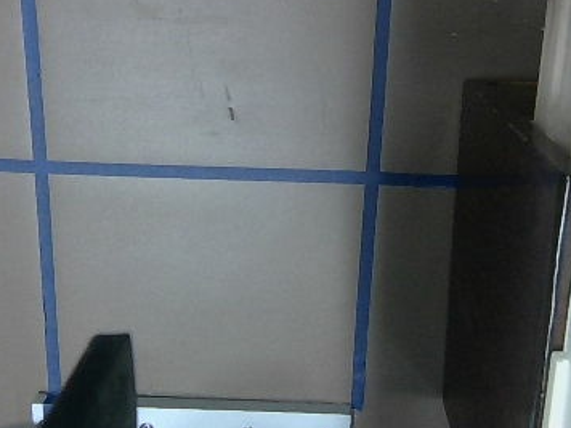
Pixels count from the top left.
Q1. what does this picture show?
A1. a plain greyish-brown surface marked with crossing lines of blue tape, with a dark boxy shape on the right and a dark object poking in at the bottom left.

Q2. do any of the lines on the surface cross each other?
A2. yes, they do

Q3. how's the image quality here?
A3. it's a bit dim and grainy, with the right side in shadow.

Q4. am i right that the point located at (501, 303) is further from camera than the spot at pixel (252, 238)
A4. No

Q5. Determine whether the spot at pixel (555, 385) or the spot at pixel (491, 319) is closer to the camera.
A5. The spot at pixel (555, 385)

